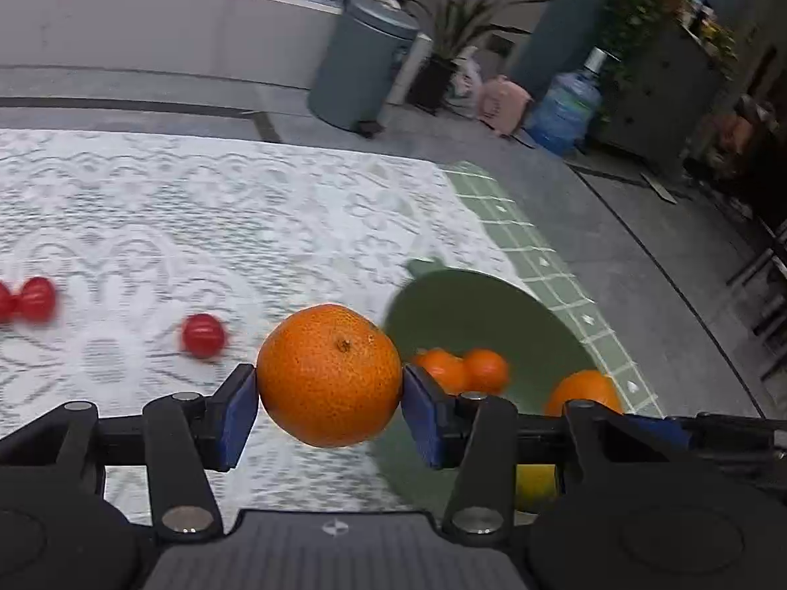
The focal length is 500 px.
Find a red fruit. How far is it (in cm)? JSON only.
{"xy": [201, 331], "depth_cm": 31.9}
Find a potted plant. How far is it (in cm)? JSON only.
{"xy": [458, 17], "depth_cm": 177.9}
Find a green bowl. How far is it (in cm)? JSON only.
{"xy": [455, 310], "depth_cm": 38.6}
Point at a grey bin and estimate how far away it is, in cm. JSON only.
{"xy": [373, 35], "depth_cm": 137.8}
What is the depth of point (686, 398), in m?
1.25
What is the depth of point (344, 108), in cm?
155.2
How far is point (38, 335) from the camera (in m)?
0.29
